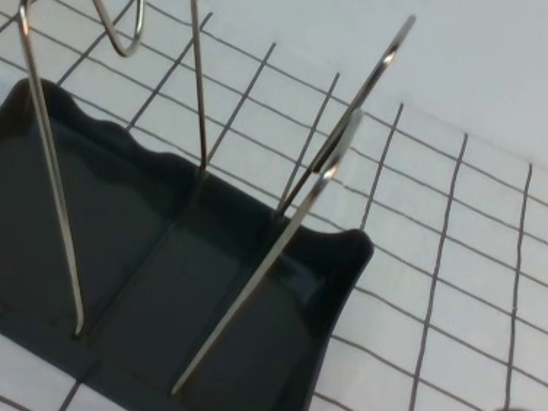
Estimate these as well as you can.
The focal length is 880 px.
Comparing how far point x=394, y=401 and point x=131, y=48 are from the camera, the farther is point x=131, y=48.
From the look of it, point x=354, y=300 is 472 mm from the camera.
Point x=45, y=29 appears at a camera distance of 537 mm.
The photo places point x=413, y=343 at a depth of 467 mm.
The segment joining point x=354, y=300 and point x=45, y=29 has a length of 250 mm.
